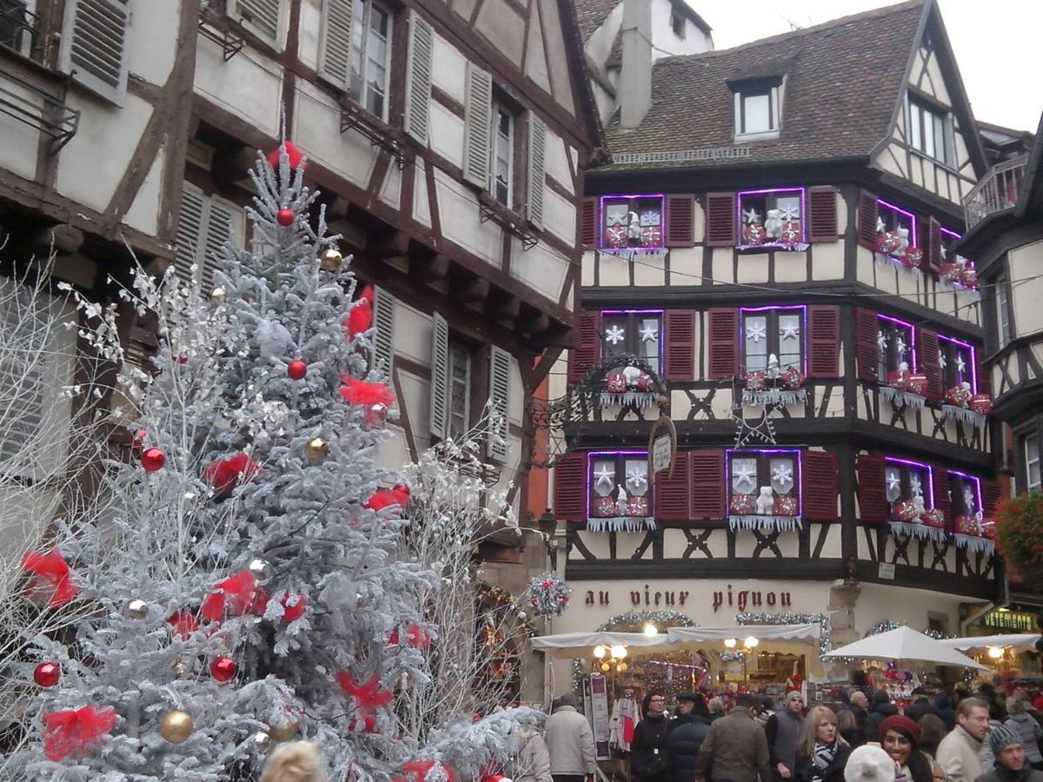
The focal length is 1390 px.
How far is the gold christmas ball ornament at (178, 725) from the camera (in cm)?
663.3
